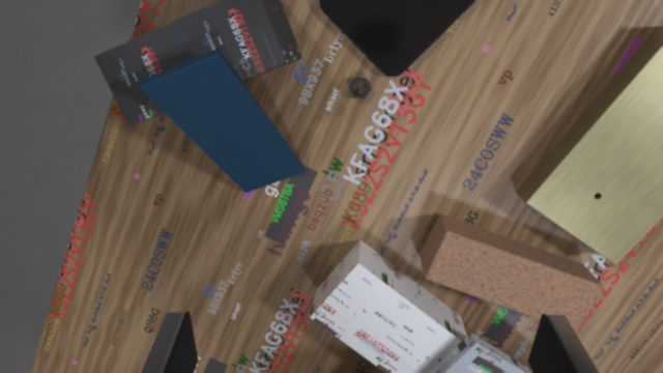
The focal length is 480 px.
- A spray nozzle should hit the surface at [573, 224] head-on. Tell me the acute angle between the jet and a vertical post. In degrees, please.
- 0°
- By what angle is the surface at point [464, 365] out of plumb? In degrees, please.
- 77°
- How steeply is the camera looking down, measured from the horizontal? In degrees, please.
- 72°
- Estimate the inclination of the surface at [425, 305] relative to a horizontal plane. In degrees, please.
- 90°
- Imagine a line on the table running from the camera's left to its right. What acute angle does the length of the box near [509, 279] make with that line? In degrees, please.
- 19°
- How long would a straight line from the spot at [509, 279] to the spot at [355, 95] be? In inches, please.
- 6.1 inches
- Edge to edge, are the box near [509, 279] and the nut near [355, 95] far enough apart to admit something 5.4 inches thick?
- no
